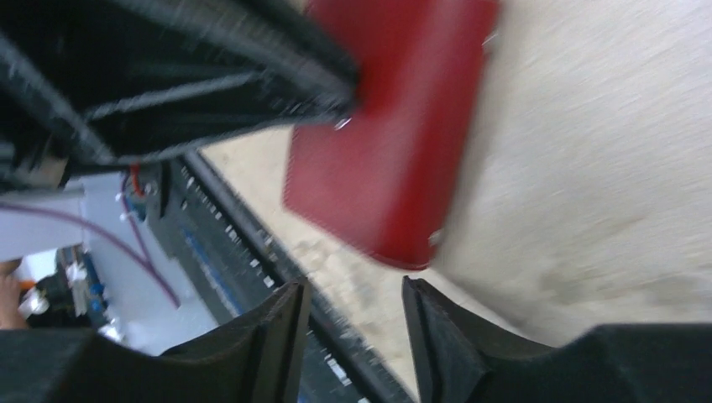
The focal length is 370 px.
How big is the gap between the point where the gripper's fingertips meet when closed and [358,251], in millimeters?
19

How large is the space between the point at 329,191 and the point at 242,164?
0.133 metres

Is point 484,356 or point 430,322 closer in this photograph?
point 484,356

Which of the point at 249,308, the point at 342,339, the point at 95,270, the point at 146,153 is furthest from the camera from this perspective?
the point at 95,270

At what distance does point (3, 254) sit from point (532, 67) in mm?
1116

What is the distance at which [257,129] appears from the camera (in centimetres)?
12.8

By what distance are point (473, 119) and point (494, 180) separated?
24 millimetres

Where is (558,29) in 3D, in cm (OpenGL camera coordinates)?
(6.1, 5.5, -11.2)

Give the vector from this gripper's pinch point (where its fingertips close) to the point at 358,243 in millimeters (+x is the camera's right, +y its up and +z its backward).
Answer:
(1, 20, -8)

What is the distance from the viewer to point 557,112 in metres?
0.117

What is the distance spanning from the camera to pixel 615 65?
10.4 centimetres

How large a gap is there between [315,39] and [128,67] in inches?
2.21

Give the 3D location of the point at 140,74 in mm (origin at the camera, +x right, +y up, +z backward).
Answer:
(-63, 37, -102)

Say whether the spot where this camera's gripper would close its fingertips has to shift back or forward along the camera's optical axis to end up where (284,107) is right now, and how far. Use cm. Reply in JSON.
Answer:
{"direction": "back", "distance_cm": 2.3}

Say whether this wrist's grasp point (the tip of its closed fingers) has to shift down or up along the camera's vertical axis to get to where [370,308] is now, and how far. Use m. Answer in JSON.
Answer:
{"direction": "down", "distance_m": 0.021}

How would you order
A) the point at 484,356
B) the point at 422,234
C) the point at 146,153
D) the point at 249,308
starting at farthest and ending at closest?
the point at 249,308
the point at 422,234
the point at 146,153
the point at 484,356

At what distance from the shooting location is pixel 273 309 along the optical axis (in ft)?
0.332

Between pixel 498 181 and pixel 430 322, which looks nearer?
pixel 430 322

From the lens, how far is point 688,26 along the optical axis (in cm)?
9.2

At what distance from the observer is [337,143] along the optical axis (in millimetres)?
151

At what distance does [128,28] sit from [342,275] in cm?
15.5

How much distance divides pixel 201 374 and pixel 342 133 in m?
0.110

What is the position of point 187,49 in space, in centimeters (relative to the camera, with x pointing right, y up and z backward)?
(-4.8, 4.3, -9.9)

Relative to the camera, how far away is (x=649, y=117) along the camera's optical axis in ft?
0.332

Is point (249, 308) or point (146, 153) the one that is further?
point (249, 308)

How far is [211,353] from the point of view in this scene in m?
0.067

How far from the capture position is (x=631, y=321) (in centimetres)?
11.4
